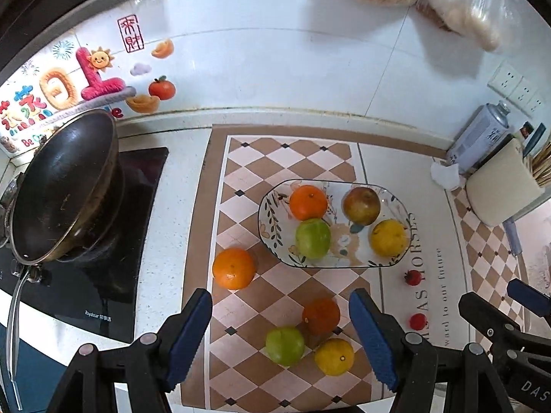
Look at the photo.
0.1 meters of clearance, enough for the large orange near (234, 268)? True or false?
true
I'm wondering whether the green round fruit near (312, 237) is less wide than 0.08 meters. True or false?
true
What distance separates the green round fruit near (312, 237) from the large orange near (234, 268)? (Unit: m) Roughly is fine.
around 0.12 meters
How far off is the green round fruit near (312, 237) from whoever took this picture? (Unit: m) Roughly is fine.
around 0.33 meters
